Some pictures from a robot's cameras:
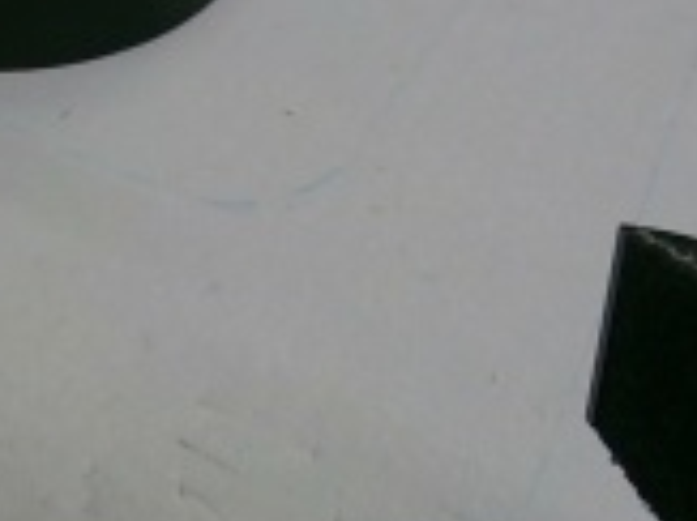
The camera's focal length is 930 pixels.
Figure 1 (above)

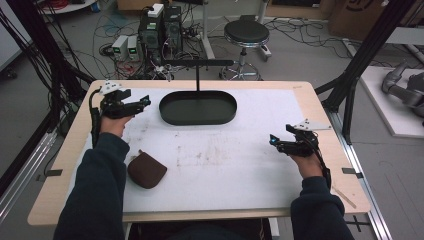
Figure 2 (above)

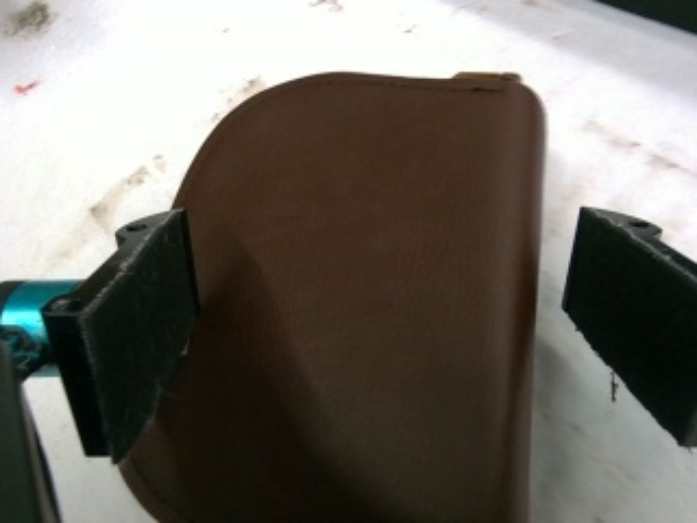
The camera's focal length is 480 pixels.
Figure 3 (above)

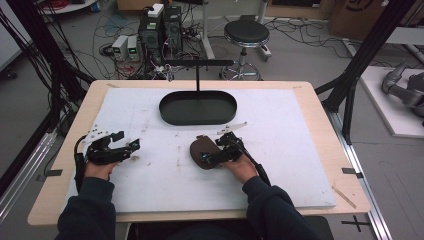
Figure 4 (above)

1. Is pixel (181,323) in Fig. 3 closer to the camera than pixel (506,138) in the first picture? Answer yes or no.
Yes
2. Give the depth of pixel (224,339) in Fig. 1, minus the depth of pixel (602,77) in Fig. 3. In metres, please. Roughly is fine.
0.06 m
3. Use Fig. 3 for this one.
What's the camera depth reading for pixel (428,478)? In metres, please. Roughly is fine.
0.09 m
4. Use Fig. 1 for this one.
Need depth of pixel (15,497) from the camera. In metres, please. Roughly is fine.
0.17 m
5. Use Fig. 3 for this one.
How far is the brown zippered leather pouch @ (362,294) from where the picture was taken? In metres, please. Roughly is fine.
0.11 m
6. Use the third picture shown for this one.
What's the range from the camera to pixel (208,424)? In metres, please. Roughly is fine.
0.10 m
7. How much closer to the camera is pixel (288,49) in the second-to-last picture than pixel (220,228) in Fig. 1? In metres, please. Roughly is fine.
0.05 m
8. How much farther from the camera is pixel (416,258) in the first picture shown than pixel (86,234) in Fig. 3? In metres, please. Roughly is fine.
0.07 m
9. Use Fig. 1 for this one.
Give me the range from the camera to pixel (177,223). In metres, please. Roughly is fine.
0.22 m
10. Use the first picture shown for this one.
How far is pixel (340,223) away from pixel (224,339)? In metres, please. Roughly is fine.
0.05 m
